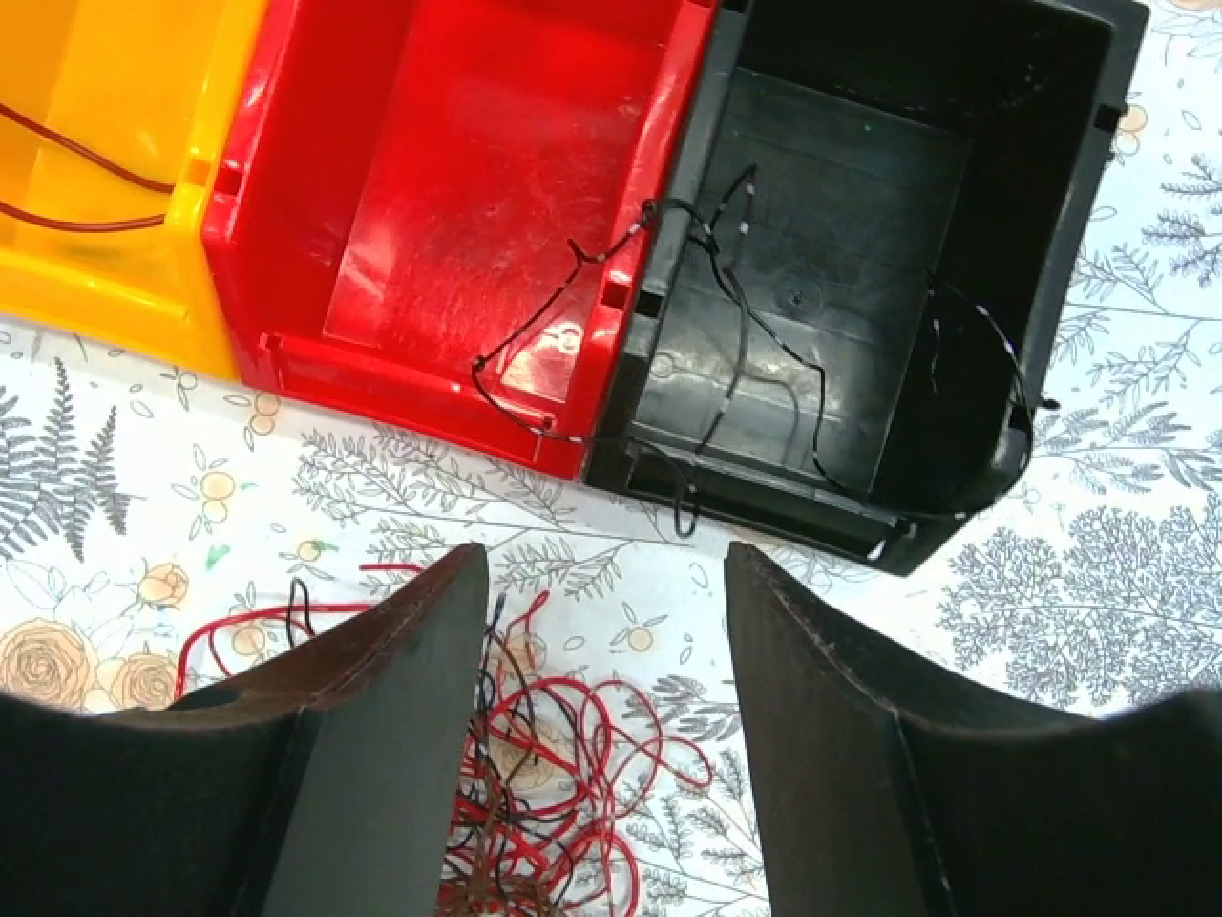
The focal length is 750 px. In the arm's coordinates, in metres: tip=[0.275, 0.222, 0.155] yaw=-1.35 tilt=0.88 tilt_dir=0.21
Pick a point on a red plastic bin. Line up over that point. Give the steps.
Red plastic bin: at (442, 172)
Going straight down, the gripper lands at: (607, 518)
Error right in the image ~ -0.063 m
Error up in the image ~ 0.131 m
Image right, in the arm's axes = (cos(yaw), sin(yaw)) = (cos(-1.35), sin(-1.35)) = (0.219, -0.976)
Image up, in the arm's axes = (-sin(yaw), cos(yaw)) = (0.976, 0.219)
Move = error right * image right + error up * image up = -0.063 * (0.219, -0.976) + 0.131 * (0.976, 0.219) = (0.114, 0.090) m
Target = tip + move = (0.275, 0.222) + (0.114, 0.090) = (0.389, 0.312) m
Distance to move = sqrt(0.114**2 + 0.090**2) = 0.145 m
Lined up to begin with (within 0.02 m)? 0.145 >= 0.02, so no
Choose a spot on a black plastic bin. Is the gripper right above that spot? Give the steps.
Black plastic bin: at (860, 191)
Going straight down, the gripper lands at: (607, 518)
Error right in the image ~ 0.097 m
Error up in the image ~ 0.125 m
Image right, in the arm's axes = (cos(yaw), sin(yaw)) = (cos(-1.35), sin(-1.35)) = (0.219, -0.976)
Image up, in the arm's axes = (-sin(yaw), cos(yaw)) = (0.976, 0.219)
Move = error right * image right + error up * image up = 0.097 * (0.219, -0.976) + 0.125 * (0.976, 0.219) = (0.143, -0.067) m
Target = tip + move = (0.275, 0.222) + (0.143, -0.067) = (0.418, 0.155) m
Distance to move = sqrt(0.143**2 + (-0.067)**2) = 0.158 m
Lined up (within 0.02 m)? 0.158 >= 0.02, so no
